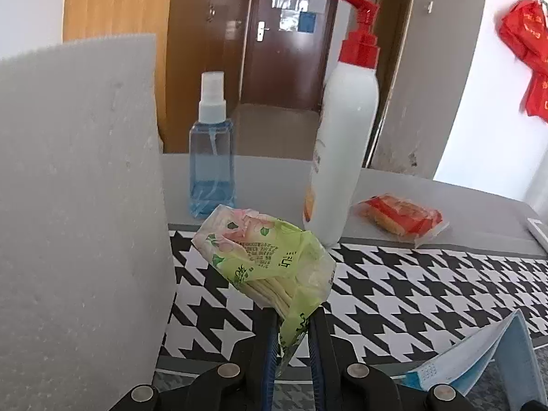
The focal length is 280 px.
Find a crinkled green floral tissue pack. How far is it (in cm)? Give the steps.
Location: (264, 254)
Edge pixels: (242, 292), (319, 239)
Apparent span = sqrt((319 - 242)^2 + (292 - 239)^2) = 93 px
Real span: about 3.7 cm
Distance from the camera = focal length * real span / apparent span = 280 * 3.7 / 93 = 11.1 cm
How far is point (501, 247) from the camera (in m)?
0.286
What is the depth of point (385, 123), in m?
1.767
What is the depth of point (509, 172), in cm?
115.9
